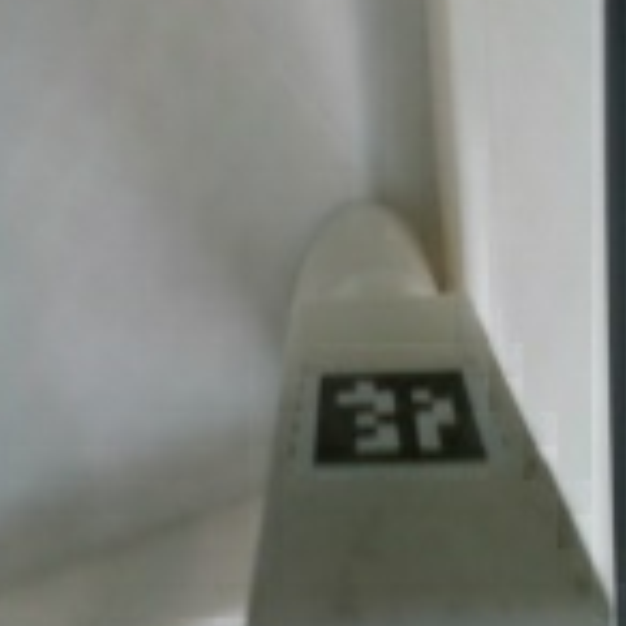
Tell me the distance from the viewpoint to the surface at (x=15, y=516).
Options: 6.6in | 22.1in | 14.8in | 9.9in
6.6in
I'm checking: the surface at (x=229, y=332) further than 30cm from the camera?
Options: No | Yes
No
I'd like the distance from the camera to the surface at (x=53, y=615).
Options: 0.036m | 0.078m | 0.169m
0.169m
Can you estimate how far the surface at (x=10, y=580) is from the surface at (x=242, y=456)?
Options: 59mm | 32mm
59mm
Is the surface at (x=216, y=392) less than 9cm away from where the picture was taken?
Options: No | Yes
No
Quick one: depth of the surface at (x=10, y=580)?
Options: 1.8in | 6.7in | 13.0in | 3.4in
6.7in
